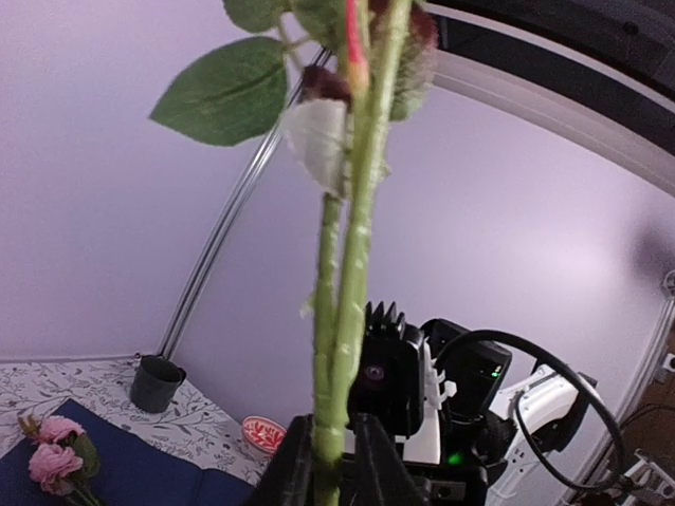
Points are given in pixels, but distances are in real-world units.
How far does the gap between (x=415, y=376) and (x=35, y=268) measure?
642 mm

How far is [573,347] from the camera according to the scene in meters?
0.615

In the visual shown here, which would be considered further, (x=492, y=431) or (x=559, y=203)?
(x=559, y=203)

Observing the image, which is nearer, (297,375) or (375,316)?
(375,316)

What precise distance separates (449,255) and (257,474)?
58.5 centimetres

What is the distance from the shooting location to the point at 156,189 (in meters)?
0.658

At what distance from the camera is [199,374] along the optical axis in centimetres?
84.6

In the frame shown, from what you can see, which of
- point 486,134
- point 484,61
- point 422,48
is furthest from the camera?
point 484,61

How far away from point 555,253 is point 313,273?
0.529 m

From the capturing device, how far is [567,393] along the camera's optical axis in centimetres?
35.4

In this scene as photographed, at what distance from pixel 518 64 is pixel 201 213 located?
2181 millimetres

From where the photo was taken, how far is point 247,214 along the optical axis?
88.5cm

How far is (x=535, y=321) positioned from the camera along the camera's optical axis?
2.130 ft

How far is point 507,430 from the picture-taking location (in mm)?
260

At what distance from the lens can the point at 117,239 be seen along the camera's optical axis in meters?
0.618

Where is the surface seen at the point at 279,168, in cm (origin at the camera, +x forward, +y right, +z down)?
(88.1, -14.5, -21.2)

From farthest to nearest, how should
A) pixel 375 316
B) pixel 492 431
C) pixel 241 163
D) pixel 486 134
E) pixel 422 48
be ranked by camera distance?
pixel 241 163, pixel 486 134, pixel 492 431, pixel 375 316, pixel 422 48

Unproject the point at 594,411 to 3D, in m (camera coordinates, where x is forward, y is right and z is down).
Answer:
(0.573, 0.536, 0.333)

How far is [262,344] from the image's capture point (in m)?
0.807

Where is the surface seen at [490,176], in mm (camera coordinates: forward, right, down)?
(725, 333, -165)

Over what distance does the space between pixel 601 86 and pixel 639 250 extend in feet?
6.086

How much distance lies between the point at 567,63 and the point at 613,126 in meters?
0.500

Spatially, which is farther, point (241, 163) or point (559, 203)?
point (241, 163)
